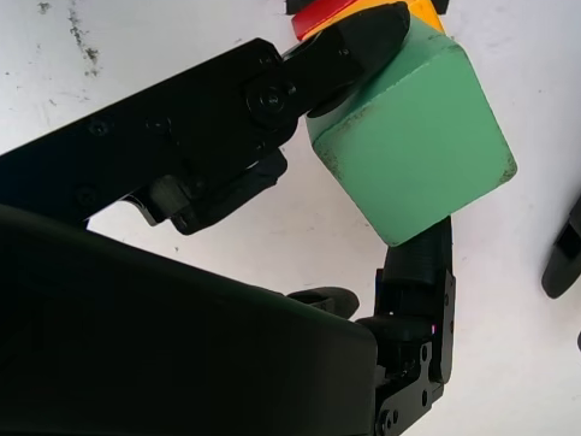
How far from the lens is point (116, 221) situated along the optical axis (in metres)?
0.313

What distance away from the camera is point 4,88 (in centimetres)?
26.4

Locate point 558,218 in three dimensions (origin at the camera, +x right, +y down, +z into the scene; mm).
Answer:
(196, 1, 327)

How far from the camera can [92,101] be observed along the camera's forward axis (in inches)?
10.61

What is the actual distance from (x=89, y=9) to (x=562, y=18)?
25.3cm

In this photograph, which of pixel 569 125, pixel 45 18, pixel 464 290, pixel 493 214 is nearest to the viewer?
pixel 45 18

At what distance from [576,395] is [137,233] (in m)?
0.444

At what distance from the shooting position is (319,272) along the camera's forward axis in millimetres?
344

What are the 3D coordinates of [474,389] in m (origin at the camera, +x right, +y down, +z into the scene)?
(0.174, 0.163, 0.433)

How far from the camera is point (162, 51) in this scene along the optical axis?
25.5cm

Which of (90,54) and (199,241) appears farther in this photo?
(199,241)

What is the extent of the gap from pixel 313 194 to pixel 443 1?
0.447 ft

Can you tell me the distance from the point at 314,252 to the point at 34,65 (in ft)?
0.649

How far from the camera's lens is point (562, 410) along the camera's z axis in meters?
0.463

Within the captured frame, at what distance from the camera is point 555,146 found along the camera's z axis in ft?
0.966

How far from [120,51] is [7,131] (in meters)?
0.082

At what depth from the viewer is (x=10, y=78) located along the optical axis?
0.261 meters

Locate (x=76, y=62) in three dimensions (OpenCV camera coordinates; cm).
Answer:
(-11.2, -8.2, 25.8)

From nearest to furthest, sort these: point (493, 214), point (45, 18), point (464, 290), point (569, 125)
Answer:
point (45, 18), point (569, 125), point (493, 214), point (464, 290)

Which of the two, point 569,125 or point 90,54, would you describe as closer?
point 90,54

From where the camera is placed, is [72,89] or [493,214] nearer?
[72,89]

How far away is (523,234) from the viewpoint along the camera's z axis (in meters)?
0.334

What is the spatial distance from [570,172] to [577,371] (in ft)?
0.766
